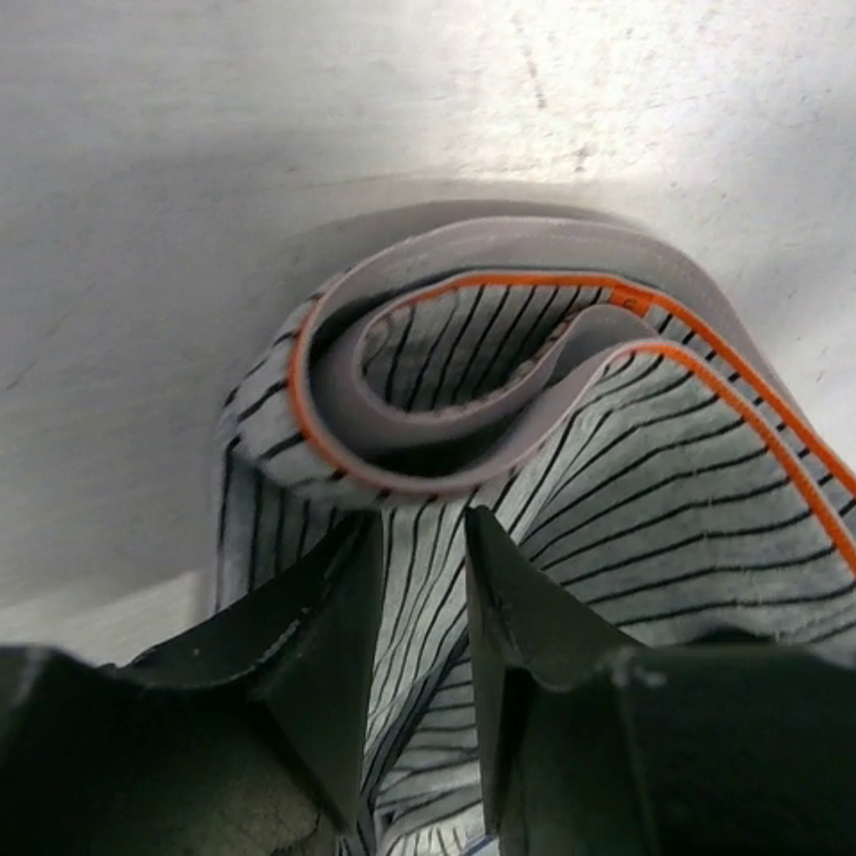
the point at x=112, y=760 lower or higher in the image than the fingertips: Lower.
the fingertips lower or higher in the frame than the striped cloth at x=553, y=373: Lower.
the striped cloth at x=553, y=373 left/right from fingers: 2.5 centimeters to the right.
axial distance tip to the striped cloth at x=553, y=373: 1.4 centimeters.
